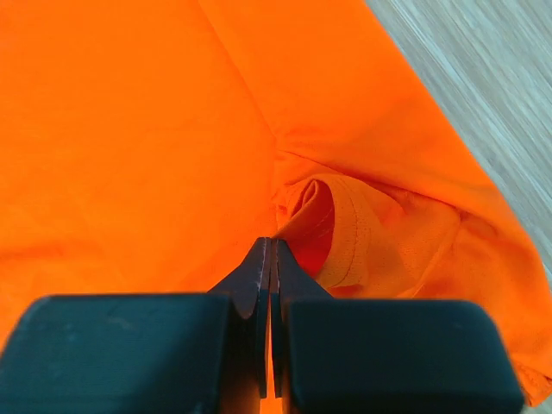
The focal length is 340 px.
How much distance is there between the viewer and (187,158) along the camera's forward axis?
20.7 centimetres

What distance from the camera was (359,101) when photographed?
20.0 cm

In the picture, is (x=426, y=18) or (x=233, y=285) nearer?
(x=233, y=285)

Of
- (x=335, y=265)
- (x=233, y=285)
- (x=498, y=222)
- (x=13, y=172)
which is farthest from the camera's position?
(x=13, y=172)

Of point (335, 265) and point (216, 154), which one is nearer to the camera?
point (335, 265)

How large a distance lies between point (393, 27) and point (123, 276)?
0.745 feet

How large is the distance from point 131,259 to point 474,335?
0.694 ft

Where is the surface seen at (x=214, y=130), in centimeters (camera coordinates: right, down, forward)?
(-3.8, -4.6, 20.6)

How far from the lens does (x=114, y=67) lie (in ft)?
0.671

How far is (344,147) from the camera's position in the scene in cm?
19.7

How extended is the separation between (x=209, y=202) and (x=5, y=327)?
0.508 feet

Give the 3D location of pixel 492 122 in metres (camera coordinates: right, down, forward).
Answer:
(0.133, -0.052, 0.206)

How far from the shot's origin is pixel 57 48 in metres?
0.204

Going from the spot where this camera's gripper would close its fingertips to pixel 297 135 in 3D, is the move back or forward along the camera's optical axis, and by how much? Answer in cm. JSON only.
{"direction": "forward", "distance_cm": 5.1}

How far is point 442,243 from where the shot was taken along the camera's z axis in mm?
190

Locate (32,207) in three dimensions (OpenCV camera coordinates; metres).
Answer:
(-0.154, 0.000, 0.210)

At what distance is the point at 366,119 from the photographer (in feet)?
0.653

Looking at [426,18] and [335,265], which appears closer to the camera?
[335,265]

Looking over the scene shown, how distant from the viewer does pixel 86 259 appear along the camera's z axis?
0.211m

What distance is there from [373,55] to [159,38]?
5.12 inches

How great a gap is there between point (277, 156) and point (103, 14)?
136 millimetres

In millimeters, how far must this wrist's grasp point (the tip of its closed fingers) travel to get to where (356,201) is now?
49

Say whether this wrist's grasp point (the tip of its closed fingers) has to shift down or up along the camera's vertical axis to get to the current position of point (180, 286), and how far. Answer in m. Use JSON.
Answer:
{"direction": "down", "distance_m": 0.033}

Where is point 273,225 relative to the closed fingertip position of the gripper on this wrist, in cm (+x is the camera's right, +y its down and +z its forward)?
(0.1, -0.6, 6.0)

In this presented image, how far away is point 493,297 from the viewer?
191 millimetres

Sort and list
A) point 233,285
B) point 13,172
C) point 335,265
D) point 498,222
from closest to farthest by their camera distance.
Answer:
1. point 233,285
2. point 335,265
3. point 498,222
4. point 13,172

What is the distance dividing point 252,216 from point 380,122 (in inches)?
3.75
